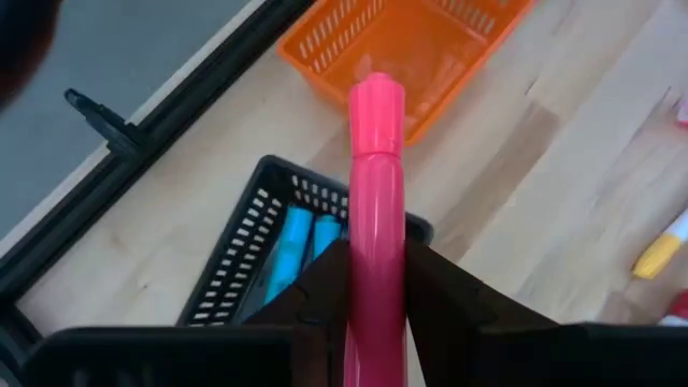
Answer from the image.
is pixel <656, 170> behind the pink marker at <375, 183> depth-wise
A) No
B) Yes
=> B
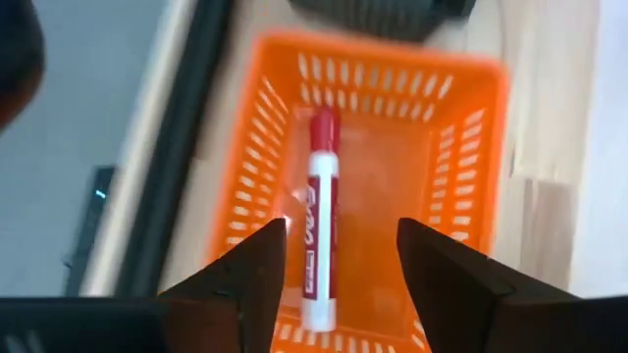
is the orange basket at <461, 147> behind pixel <218, 46> depth-wise
A) Yes
B) No
=> B
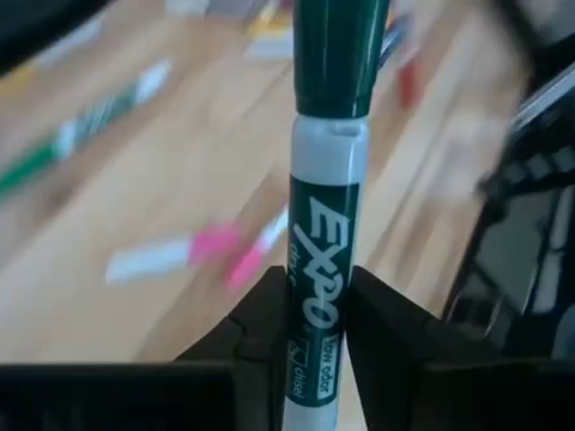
is pixel <398, 83> behind the green marker at <322, 180> depth-wise
A) No
B) Yes
=> B
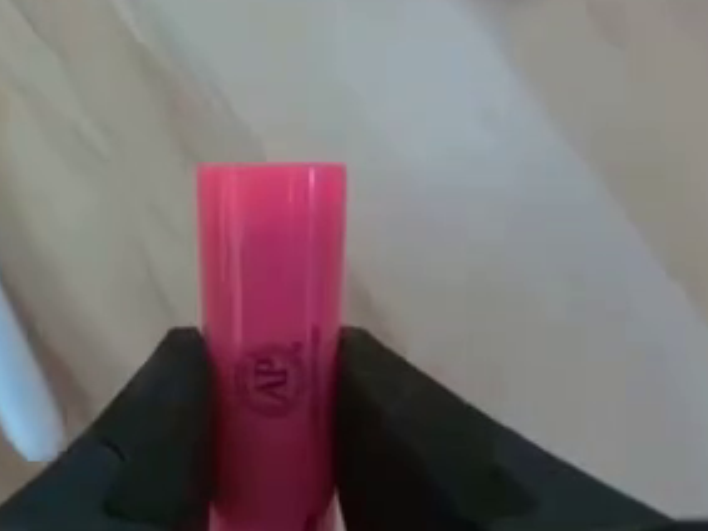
is pixel <66, 100> behind the pink marker at <267, 337> depth-wise
A) No
B) Yes
=> B
